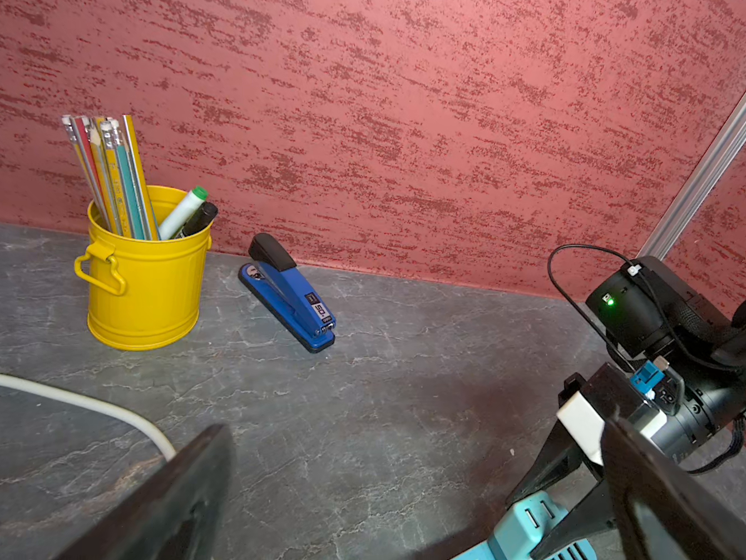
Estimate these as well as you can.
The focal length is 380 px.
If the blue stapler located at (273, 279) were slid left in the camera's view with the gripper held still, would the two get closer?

no

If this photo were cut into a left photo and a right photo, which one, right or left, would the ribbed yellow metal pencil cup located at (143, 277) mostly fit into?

left

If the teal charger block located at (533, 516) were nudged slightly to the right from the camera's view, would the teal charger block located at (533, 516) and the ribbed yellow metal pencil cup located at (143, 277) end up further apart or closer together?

further apart

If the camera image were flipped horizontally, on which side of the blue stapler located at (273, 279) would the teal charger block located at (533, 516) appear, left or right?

left

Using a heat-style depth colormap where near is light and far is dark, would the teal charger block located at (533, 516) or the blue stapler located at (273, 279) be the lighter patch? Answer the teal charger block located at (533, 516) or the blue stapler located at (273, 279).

the teal charger block

